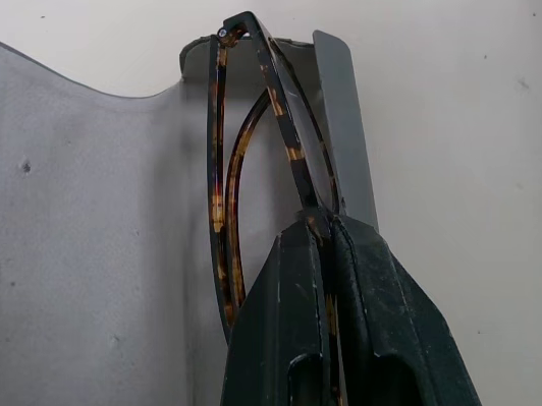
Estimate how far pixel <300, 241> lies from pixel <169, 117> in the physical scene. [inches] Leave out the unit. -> 3.1
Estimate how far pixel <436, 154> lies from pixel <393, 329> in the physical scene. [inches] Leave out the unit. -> 3.7
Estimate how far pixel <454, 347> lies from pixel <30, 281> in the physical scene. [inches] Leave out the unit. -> 3.8
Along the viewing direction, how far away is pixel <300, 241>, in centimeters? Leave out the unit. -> 8.1
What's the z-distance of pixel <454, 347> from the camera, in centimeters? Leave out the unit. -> 6.1
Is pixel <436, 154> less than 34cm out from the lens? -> Yes
